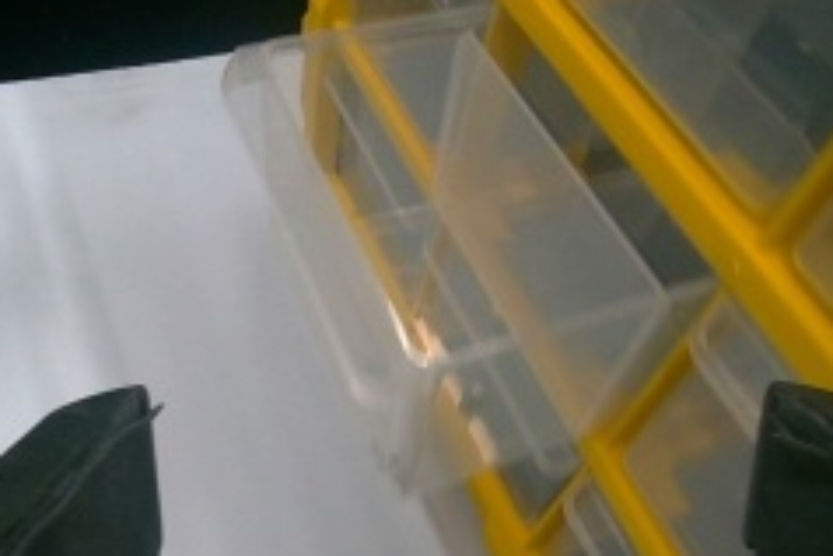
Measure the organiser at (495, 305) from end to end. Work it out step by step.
Real size ≈ 15.6 cm
Edge pixels: (361, 30), (576, 459)
Size in pixels = sqrt((576 - 361)^2 + (459 - 30)^2) = 480 px
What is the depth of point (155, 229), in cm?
42.9
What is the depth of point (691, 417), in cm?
21.2
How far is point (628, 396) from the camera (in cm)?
22.7
